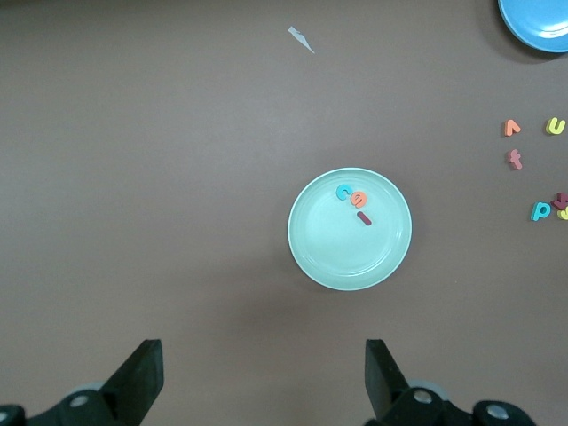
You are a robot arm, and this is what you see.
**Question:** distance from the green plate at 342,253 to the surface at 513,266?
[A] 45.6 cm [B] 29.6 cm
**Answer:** [B] 29.6 cm

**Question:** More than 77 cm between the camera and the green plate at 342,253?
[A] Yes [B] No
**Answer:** [B] No

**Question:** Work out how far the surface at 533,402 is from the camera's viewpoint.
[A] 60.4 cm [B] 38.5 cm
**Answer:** [A] 60.4 cm

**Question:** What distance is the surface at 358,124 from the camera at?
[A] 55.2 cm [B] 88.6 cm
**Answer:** [A] 55.2 cm

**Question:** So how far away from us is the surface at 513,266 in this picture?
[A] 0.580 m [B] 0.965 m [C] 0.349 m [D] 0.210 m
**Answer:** [A] 0.580 m

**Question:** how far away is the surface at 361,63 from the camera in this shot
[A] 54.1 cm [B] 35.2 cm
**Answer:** [A] 54.1 cm

